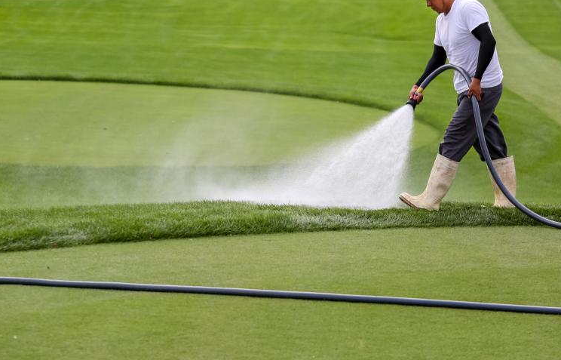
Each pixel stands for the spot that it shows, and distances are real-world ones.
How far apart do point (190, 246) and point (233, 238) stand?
429mm

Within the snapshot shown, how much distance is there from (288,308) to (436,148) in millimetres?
9311

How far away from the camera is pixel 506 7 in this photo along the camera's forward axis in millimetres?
41901

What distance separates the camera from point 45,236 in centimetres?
1069

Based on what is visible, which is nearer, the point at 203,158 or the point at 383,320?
the point at 383,320

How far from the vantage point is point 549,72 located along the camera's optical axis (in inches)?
1113

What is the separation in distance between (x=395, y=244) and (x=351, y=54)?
2069cm

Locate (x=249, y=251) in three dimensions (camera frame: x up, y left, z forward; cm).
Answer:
(-41, 17, 1029)

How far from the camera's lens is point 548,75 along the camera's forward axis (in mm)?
27880

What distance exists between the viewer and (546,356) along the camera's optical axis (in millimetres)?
7465

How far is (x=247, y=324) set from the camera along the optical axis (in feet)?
26.0

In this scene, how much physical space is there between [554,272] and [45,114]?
948cm

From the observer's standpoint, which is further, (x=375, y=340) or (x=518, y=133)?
(x=518, y=133)

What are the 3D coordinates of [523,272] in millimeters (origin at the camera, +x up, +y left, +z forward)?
(-500, -1311, 9742)

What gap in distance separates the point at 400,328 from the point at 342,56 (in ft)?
74.6

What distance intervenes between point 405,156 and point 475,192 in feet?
2.34

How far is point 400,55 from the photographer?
1234 inches

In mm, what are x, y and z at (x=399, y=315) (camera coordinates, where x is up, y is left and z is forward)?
(-624, -546, 8303)

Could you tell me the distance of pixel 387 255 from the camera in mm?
10231

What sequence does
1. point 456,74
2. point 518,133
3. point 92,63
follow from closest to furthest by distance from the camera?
point 456,74 < point 518,133 < point 92,63

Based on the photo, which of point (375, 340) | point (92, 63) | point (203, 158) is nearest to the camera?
point (375, 340)

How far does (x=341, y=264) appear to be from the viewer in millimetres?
9871

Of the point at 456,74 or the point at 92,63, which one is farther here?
the point at 92,63
